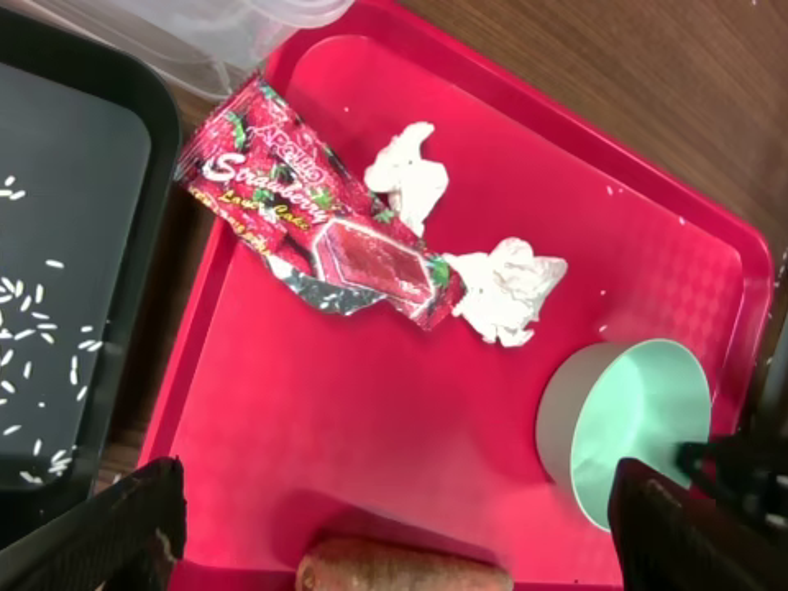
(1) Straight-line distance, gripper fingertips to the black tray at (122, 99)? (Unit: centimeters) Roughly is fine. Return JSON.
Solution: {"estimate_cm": 20}
